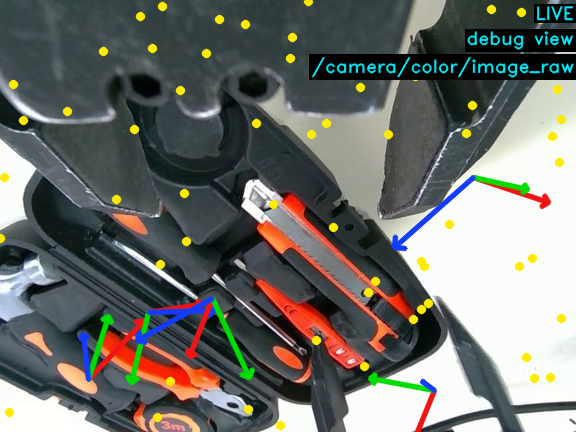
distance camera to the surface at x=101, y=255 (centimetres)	20.7
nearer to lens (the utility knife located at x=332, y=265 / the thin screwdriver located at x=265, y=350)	utility knife
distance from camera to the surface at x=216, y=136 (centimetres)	16.9
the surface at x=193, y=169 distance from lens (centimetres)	18.2
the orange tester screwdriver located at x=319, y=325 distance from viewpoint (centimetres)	23.6
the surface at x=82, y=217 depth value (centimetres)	20.5
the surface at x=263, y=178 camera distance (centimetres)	17.8
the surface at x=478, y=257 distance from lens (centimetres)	23.2
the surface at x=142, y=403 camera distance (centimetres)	30.2
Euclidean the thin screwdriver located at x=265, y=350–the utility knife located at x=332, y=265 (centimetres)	8.5
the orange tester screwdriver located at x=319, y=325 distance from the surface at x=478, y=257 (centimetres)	11.3
